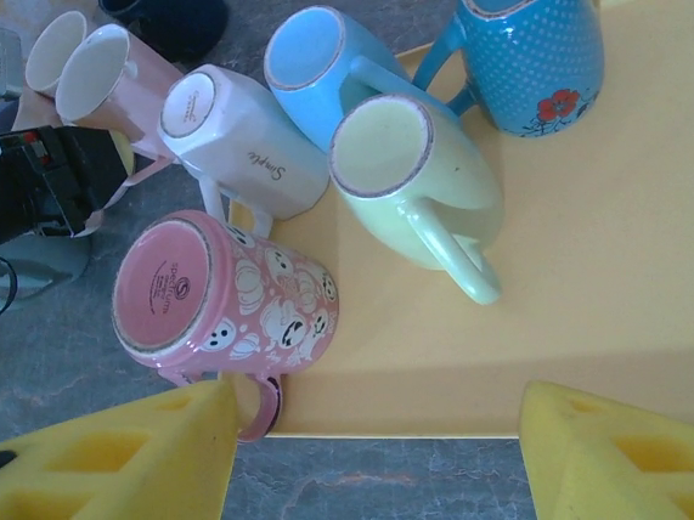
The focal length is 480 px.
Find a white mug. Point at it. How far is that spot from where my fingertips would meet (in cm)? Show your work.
Where the fingertips would meet: pixel (380, 403), depth ≈ 9.3 cm
White mug: pixel (225, 125), depth ≈ 28.5 cm
Ahead = object depth − fingertip depth = 28.5 − 9.3 = 19.2 cm
Right of the fingertips ≈ -9.2 cm
Down from the fingertips ≈ -9.5 cm
Straight-line distance = √(ahead² + right² + down²) = √(19.2² + (-9.2)² + (-9.5)²) = 23.3 cm
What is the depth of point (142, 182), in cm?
47.6
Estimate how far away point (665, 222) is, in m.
0.26
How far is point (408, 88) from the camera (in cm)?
27.7
